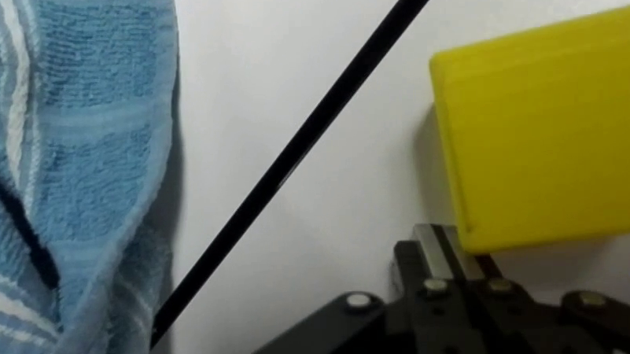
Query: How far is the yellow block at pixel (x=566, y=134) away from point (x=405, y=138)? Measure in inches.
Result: 2.6 inches
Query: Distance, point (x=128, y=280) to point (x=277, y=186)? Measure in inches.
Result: 2.3 inches
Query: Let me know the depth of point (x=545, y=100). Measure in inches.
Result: 4.8 inches
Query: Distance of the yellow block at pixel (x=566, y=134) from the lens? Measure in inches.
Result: 4.7 inches
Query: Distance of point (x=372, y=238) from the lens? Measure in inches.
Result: 7.2 inches
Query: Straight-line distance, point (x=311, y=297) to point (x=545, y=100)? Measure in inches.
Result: 4.2 inches
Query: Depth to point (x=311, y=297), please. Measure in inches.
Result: 7.5 inches
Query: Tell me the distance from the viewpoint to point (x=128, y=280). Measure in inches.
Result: 7.0 inches
